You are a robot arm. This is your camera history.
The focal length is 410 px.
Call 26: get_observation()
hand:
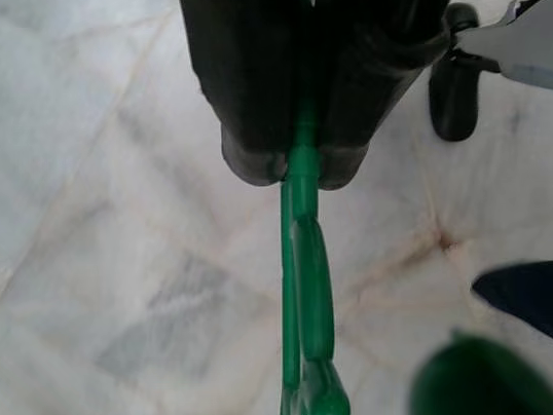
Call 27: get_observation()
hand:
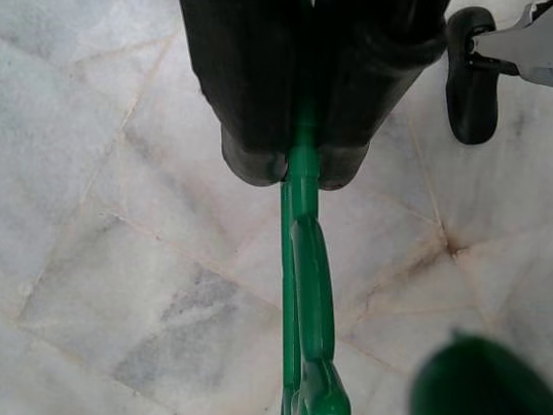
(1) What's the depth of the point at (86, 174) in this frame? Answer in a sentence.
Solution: From the viewpoint of this photo, the point at (86, 174) is 635 millimeters away.
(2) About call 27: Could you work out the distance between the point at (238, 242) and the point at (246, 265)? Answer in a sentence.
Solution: The 3D distance between the point at (238, 242) and the point at (246, 265) comes to 38 millimeters.
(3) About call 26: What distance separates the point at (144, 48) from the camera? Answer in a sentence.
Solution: The point at (144, 48) has a depth from the camera of 610 millimeters.
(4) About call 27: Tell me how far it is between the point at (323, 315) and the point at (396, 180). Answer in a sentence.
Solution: From the point at (323, 315) to the point at (396, 180) it is 591 millimeters.
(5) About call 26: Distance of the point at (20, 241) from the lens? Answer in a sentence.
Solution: The picture puts the point at (20, 241) at a depth of 644 millimeters.
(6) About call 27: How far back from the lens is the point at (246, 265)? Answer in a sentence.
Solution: The camera sees the point at (246, 265) at a depth of 649 millimeters.
